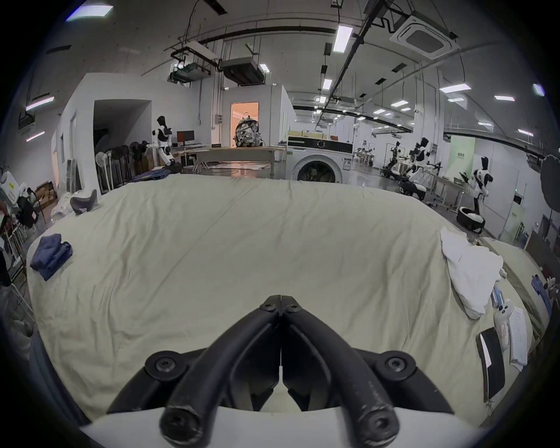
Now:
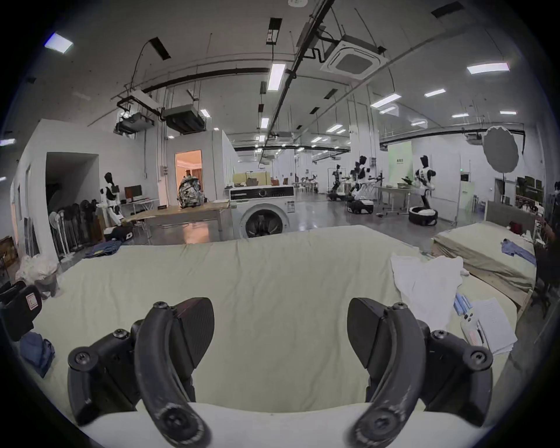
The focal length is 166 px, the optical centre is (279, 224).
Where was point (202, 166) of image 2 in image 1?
[258, 119]
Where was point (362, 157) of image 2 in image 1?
[424, 139]
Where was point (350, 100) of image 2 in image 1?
[419, 78]
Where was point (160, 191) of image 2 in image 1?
[213, 138]
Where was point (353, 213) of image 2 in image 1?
[404, 194]
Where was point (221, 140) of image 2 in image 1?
[281, 95]
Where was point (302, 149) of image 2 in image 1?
[363, 118]
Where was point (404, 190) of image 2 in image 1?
[459, 187]
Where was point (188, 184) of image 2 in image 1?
[246, 124]
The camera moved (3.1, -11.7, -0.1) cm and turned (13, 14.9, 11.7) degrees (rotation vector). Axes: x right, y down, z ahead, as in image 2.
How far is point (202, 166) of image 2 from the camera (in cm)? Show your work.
Same point in image 1: (258, 119)
Lens distortion: too large to triangulate
Estimated depth: about 565.3 cm
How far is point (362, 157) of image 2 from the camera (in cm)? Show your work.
Same point in image 1: (424, 139)
Lens distortion: too large to triangulate
Estimated depth: about 385.1 cm
